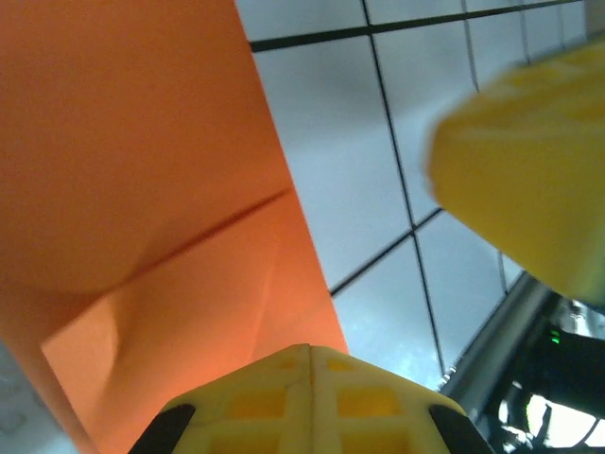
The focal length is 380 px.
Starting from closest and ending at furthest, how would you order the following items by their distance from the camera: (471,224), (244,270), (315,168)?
(471,224)
(244,270)
(315,168)

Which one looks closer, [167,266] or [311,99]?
[167,266]

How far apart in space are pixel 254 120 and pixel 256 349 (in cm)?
8.2

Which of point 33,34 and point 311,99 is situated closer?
point 33,34

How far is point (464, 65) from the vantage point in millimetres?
230

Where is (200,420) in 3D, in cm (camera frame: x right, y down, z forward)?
(-1.6, 3.1, 6.0)

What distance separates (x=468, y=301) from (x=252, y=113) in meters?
0.192

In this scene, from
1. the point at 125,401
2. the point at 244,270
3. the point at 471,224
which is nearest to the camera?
the point at 471,224

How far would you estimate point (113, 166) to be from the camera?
102 mm

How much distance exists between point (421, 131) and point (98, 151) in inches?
6.28

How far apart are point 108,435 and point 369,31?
183mm

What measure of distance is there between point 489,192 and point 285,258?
0.081 m

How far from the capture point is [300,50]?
5.65 inches

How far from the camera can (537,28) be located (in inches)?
12.32

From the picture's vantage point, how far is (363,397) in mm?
72

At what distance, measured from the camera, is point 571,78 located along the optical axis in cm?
8.0

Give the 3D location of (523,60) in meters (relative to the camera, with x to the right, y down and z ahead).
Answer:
(0.177, -0.135, 0.295)

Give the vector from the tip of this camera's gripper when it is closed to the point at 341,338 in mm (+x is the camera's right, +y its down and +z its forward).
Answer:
(17, 14, 71)

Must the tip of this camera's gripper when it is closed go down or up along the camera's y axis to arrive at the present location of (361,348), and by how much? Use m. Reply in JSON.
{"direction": "down", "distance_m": 0.021}

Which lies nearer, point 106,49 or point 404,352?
point 106,49

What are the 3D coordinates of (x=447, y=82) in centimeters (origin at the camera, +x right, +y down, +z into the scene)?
(8.6, -8.6, 21.7)

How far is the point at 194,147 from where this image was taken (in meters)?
0.117

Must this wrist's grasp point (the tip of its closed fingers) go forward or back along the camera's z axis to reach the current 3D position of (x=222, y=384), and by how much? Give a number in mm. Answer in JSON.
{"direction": "back", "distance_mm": 22}

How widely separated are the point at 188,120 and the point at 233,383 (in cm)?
8.0

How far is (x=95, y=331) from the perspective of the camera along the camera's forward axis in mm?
100

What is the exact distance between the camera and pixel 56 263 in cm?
9.4

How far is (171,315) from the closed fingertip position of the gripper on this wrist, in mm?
46
